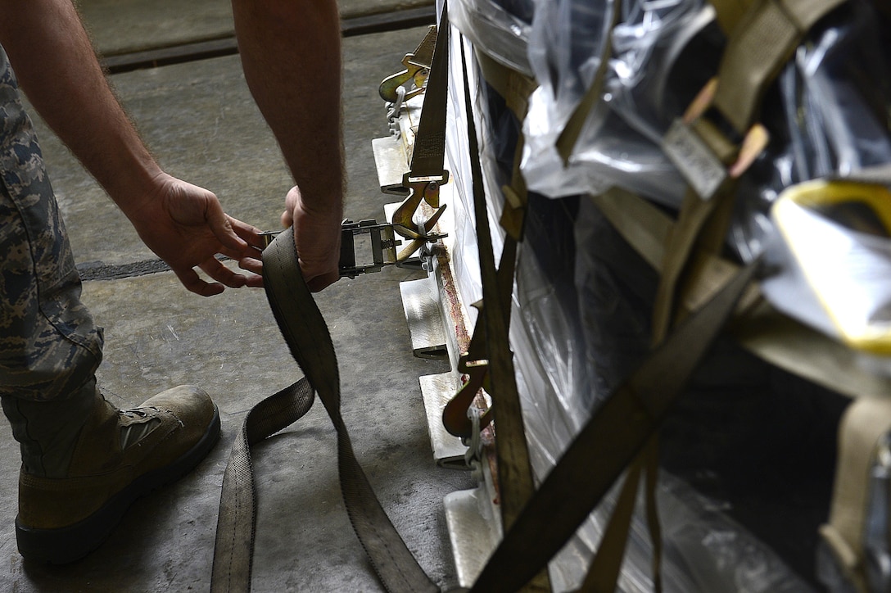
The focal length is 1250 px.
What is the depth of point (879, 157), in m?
0.857
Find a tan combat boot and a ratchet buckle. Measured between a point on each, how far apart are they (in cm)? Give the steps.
Tan combat boot: at (113, 471), depth ~ 149.3 cm
Ratchet buckle: at (374, 245), depth ~ 166.4 cm
Difference across the image ~ 40.8 cm
Depth difference = 166.4 - 149.3 = 17.1 cm
Straight-line distance = sqrt(difference across the image**2 + depth difference**2) = sqrt(40.8**2 + 17.1**2) = 44.2 cm
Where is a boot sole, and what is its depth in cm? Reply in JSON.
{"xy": [110, 511], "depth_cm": 148.6}
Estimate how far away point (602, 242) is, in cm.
102.9
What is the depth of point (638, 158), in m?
0.942
